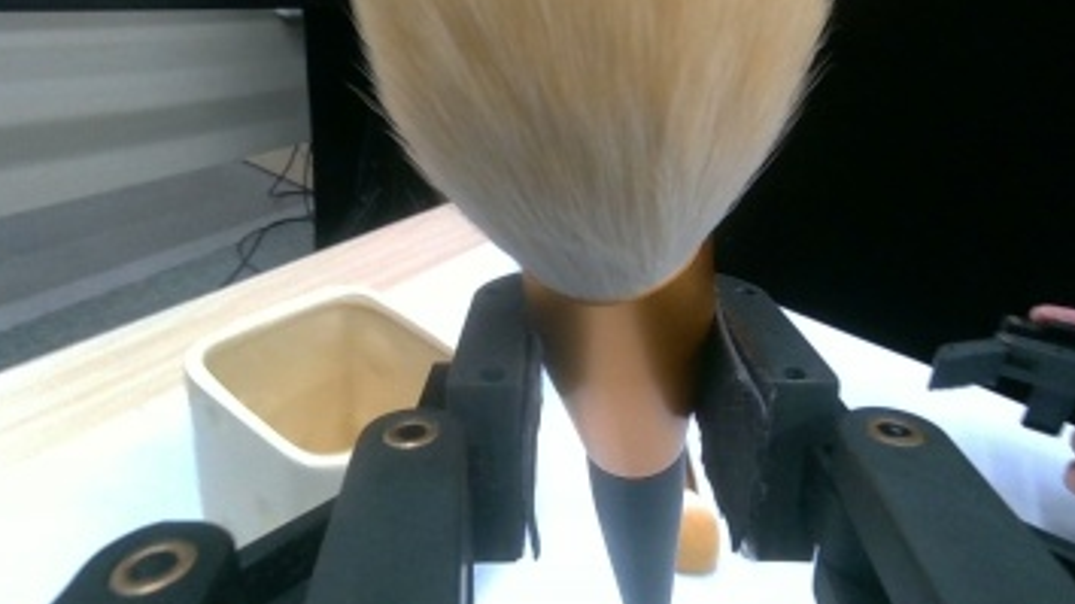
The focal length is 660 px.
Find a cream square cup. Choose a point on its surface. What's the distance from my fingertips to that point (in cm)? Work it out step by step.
Where the fingertips would meet: pixel (610, 330), depth ≈ 11.4 cm
Cream square cup: pixel (323, 362), depth ≈ 27.7 cm
Forward = object depth − fingertip depth = 27.7 − 11.4 = 16.3 cm
Right of the fingertips ≈ -10.7 cm
Down from the fingertips ≈ 2.5 cm
Total distance = √(forward² + right² + down²) = √(16.3² + (-10.7)² + 2.5²) = 19.7 cm
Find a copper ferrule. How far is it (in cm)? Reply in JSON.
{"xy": [621, 347], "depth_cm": 8.6}
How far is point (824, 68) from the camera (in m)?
0.954
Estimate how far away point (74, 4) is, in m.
0.844
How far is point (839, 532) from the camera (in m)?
0.071
